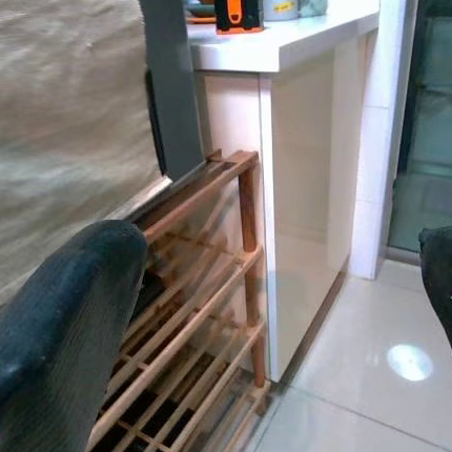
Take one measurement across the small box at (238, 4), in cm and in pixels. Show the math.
Real size ≈ 7.9 cm
Edge pixels: (214, 6), (262, 3)
Apparent size = √((262 − 214)² + (6 − 3)²) = 48 px
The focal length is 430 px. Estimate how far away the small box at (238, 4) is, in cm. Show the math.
Distance = focal length × real size / apparent size = 430 × 7.9 / 48 = 70.8 cm
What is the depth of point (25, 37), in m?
0.309
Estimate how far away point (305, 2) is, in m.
0.917
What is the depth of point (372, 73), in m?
0.998
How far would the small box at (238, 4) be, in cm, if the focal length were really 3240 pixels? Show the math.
Distance = focal length × real size / apparent size = 3240 × 7.9 / 48 = 533.2 cm
